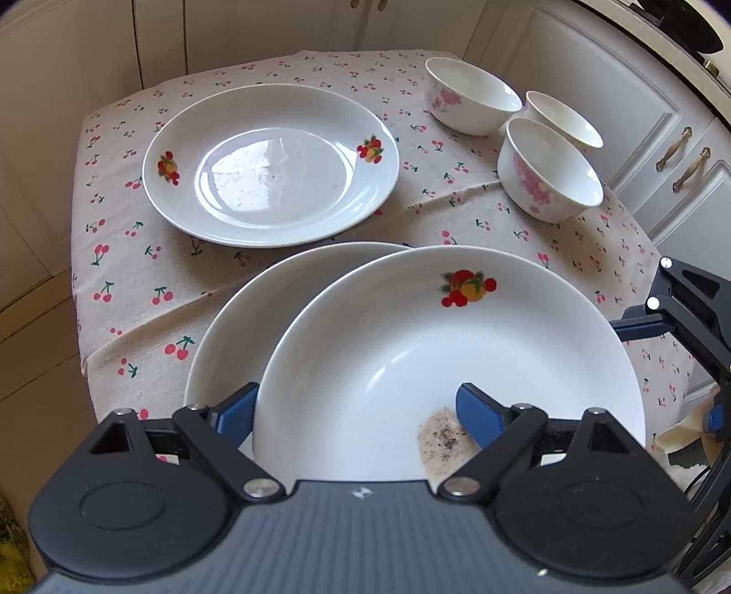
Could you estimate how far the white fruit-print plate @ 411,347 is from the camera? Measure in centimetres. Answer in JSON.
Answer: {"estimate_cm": 16.7}
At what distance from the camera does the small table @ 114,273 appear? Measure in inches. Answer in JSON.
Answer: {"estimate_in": 6.8}
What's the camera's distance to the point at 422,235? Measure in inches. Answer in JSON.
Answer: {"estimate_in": 9.1}
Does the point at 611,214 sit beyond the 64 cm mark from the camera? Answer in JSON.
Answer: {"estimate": false}
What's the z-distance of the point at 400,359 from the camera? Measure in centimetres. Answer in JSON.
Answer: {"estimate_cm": 16.4}
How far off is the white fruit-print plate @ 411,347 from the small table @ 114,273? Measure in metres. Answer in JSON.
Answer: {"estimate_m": 0.186}
